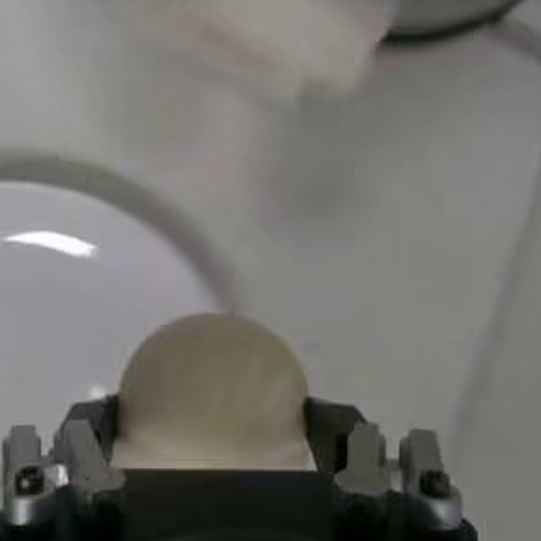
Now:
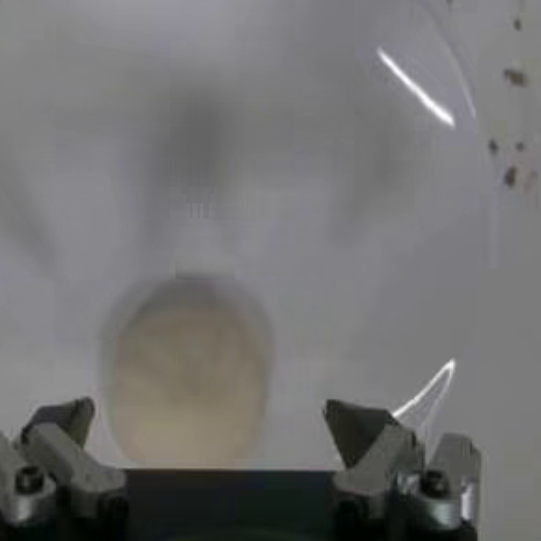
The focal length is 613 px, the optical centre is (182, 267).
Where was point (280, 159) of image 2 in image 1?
[96, 396]
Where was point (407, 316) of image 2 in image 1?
hidden
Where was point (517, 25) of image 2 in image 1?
[302, 349]
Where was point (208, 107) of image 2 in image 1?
[55, 345]
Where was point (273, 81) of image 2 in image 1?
[109, 341]
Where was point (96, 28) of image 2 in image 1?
out of view
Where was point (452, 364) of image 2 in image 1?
out of view
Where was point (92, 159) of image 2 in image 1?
out of view
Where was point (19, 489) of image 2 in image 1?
on the gripper
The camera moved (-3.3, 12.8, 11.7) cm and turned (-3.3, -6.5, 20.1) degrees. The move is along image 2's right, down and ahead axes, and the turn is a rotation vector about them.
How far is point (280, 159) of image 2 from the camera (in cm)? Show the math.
Same point in image 1: (96, 396)
Lens distortion: small
Without the rotation = (96, 396) rotated by (3.3, 6.5, -20.1) degrees = (208, 369)
Disparity in y = 369 - 159 = 210 px
Pixels from centre = 369 - 267 = 102 px
Depth = (focal length * move down - pixels from centre * move ahead) / disparity = (613 * 12.8 - 102 * 11.7) / 210 = (7846.4 - 1193.4) / 210 = 6653 / 210 = 31.7 cm
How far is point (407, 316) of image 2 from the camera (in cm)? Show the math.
Same point in image 1: hidden, so can't triangulate
Depth ~ 33.0 cm
